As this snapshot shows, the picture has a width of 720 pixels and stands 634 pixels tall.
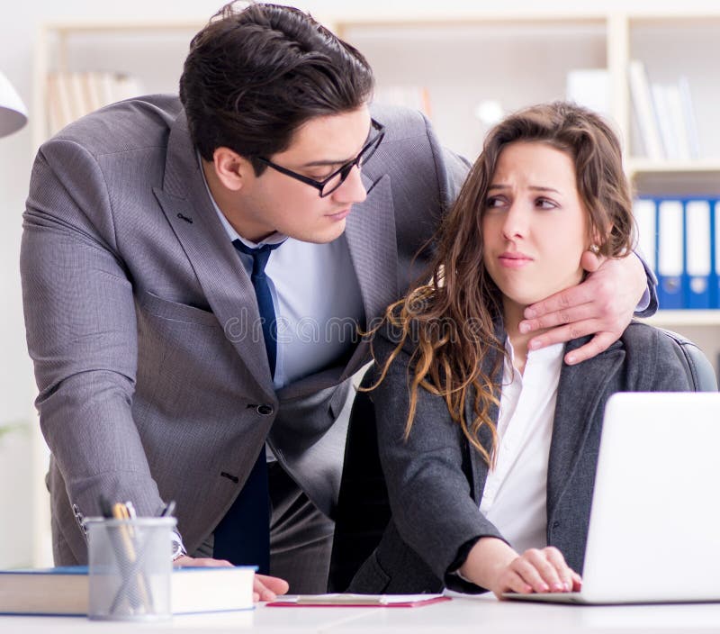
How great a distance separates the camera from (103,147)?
3.10m

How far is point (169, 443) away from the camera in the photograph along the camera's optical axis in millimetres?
3406

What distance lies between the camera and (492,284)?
3.49 m

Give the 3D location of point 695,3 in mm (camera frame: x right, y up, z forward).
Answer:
(1064, 996, 6489)

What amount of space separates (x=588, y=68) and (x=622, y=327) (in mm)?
3536

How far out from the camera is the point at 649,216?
6084mm

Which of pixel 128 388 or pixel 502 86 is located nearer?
pixel 128 388

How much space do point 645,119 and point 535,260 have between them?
3049 mm

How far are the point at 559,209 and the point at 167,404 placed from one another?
2.36 ft

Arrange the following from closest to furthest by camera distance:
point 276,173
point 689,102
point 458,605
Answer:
point 458,605 → point 276,173 → point 689,102

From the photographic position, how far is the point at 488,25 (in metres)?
6.53

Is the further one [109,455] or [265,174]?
[265,174]

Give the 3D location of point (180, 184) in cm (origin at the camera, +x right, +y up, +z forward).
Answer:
(-28, 21, 318)

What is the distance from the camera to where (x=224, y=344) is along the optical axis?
129 inches

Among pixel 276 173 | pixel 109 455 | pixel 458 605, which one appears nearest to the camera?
pixel 458 605

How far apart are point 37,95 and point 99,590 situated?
5.06m

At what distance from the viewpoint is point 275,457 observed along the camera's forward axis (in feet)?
12.2

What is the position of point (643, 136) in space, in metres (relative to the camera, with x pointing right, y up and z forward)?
(0.86, 0.55, 6.24)

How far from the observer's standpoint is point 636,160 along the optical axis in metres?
6.23

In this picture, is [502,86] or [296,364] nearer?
[296,364]

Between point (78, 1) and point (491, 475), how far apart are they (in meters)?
4.25

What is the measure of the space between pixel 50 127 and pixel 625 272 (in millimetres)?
3645

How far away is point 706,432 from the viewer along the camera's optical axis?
1.95 m
